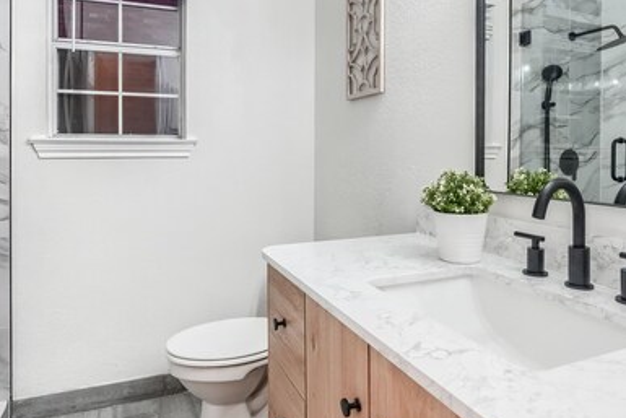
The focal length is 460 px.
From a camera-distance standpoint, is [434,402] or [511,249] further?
[511,249]

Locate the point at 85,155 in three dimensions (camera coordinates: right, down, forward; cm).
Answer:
(-101, -25, 206)

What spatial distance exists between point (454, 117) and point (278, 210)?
1.22 m

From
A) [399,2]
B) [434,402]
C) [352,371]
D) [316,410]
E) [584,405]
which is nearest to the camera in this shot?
[584,405]

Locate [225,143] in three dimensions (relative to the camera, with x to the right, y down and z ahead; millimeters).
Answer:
(-437, -334, 2291)

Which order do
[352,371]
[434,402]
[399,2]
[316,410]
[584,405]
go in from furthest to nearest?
[399,2] → [316,410] → [352,371] → [434,402] → [584,405]

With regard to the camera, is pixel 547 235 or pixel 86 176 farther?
pixel 86 176

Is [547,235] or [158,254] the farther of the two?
[158,254]

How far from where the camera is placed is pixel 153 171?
218cm

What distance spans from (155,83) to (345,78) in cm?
94

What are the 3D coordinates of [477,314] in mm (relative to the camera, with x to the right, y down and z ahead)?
(406, 255, 1157)

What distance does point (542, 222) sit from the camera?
1.16 metres

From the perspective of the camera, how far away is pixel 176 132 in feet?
7.47

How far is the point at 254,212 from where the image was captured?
240cm

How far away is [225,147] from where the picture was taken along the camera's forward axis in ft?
7.53

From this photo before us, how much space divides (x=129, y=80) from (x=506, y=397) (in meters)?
2.14

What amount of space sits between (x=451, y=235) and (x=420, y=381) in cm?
60

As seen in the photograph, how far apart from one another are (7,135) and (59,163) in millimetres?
222

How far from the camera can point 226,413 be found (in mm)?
1877

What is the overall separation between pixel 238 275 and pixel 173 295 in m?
0.32

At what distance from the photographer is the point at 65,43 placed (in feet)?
6.69

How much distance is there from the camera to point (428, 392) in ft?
2.18

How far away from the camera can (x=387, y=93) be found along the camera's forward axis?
1.75m
